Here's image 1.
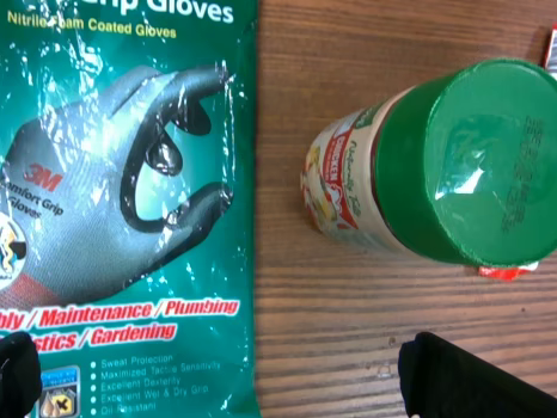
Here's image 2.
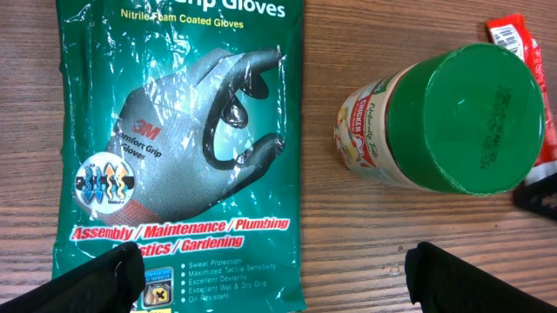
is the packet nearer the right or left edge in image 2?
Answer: right
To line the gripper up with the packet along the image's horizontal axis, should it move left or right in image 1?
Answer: left
